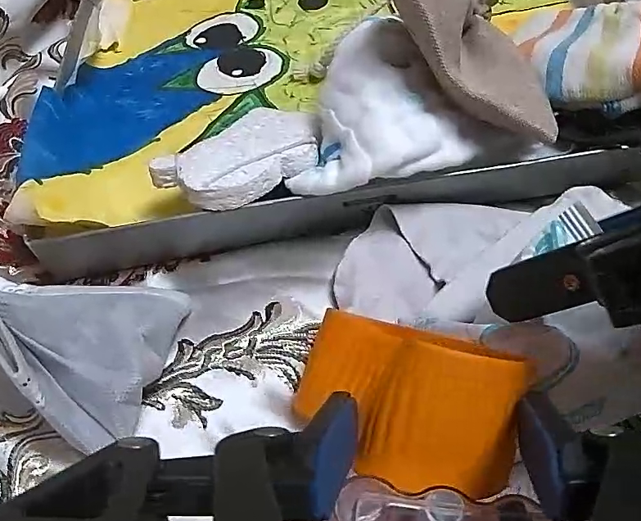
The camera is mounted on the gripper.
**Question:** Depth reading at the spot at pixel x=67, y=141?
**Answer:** 331 mm

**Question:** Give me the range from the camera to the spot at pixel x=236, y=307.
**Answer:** 258 mm

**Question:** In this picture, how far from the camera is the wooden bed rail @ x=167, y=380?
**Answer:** not visible

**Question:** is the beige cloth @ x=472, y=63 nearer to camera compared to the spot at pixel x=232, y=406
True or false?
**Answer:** false

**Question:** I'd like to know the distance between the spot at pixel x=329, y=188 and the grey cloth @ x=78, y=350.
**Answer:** 124 mm

